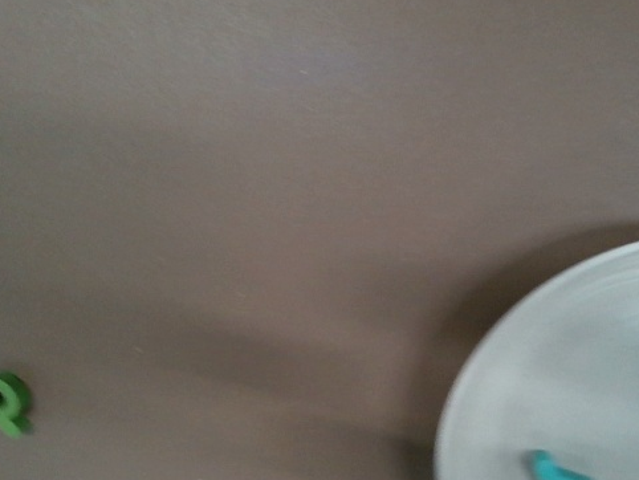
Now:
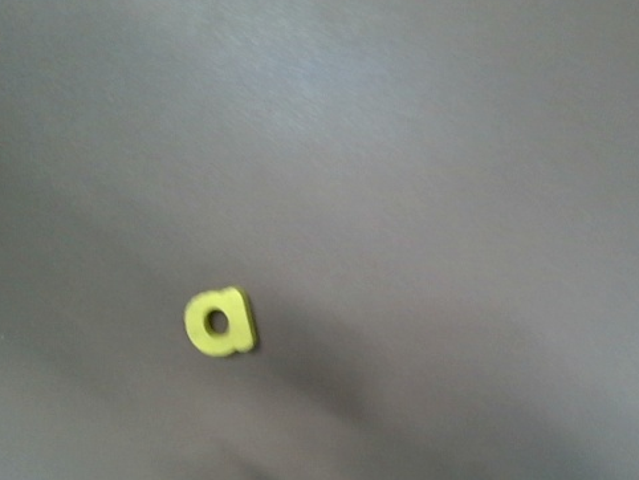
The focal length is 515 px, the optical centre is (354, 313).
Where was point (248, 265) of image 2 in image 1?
out of view
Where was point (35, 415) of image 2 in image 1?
out of view
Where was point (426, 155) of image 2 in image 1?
out of view
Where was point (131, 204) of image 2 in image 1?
out of view
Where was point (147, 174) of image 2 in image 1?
out of view
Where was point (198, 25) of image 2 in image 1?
out of view
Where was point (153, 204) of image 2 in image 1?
out of view
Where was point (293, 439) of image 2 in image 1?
out of view
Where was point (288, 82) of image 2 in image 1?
out of view
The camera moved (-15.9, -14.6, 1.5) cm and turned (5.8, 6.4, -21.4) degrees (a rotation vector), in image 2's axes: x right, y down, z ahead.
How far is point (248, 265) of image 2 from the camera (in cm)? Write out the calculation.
In image 1: out of view, so can't triangulate
Depth ≈ 20.0 cm
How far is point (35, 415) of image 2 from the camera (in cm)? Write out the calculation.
In image 1: out of view, so can't triangulate
Depth ≈ 21.6 cm
